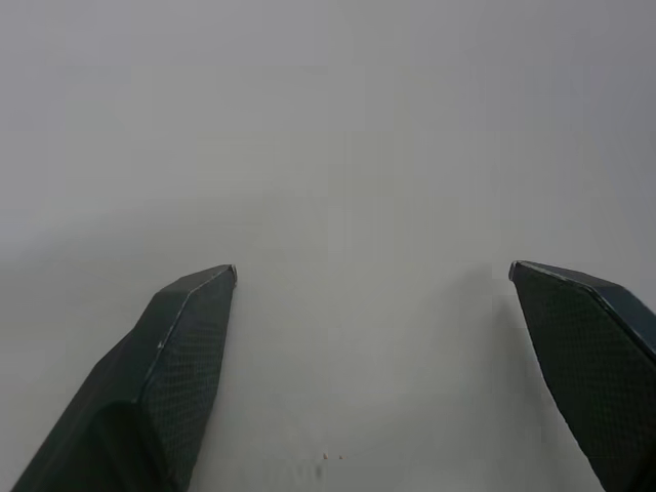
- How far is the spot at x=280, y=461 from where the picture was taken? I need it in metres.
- approximately 0.084 m
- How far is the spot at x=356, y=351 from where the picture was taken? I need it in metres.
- approximately 0.098 m
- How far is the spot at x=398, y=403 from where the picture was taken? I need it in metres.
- approximately 0.092 m
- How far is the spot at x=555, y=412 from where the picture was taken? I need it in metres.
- approximately 0.092 m
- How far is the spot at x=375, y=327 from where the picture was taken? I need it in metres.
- approximately 0.101 m
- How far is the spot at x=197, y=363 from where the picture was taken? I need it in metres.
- approximately 0.073 m
